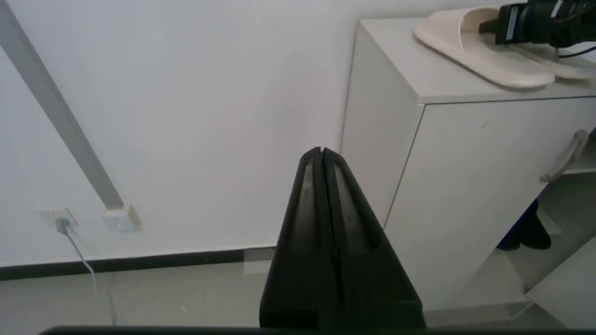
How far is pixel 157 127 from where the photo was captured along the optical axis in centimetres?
62.4

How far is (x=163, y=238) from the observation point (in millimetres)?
875

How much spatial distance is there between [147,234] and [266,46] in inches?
24.82

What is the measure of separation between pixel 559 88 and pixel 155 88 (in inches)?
23.81

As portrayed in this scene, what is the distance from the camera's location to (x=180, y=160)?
68.8 centimetres

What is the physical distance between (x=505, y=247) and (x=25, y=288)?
131.4 centimetres

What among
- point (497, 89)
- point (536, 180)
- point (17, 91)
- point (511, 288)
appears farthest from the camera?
point (511, 288)

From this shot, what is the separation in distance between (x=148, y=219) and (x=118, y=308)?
1.033ft

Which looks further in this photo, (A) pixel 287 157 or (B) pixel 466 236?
(A) pixel 287 157

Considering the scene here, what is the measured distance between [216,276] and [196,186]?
35.6 centimetres

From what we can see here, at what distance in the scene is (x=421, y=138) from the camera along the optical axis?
350 mm

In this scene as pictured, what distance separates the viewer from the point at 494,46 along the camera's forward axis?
38.1 centimetres

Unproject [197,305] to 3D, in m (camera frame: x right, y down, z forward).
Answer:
(-0.294, 0.398, 0.896)

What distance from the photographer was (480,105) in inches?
12.77

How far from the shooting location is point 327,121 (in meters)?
0.66

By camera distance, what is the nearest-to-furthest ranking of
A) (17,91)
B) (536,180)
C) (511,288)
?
(536,180) < (17,91) < (511,288)

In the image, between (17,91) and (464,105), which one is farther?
(17,91)

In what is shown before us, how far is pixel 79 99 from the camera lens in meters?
0.57

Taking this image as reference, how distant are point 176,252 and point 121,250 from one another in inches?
6.07

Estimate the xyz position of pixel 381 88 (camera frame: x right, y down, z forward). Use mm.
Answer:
(119, -117, 432)

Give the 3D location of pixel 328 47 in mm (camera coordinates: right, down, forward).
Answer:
(55, -221, 547)

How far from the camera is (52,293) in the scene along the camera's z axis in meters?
0.91

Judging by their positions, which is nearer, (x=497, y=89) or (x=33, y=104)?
(x=497, y=89)
